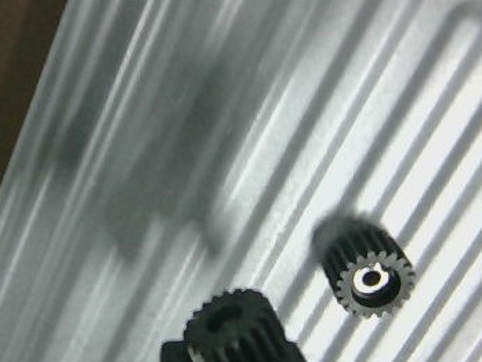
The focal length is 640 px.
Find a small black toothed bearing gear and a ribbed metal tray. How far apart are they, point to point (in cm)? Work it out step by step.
Small black toothed bearing gear: pixel (370, 275), depth ≈ 17.3 cm
Ribbed metal tray: pixel (325, 18), depth ≈ 15.6 cm
Difference across the image ≈ 6.8 cm
Depth difference = 17.3 - 15.6 = 1.7 cm
Total distance = √(difference across the image² + depth difference²) = √(6.8² + 1.7²) = 7.0 cm
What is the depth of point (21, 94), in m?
0.161
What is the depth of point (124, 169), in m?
0.167
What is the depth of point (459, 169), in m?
0.171
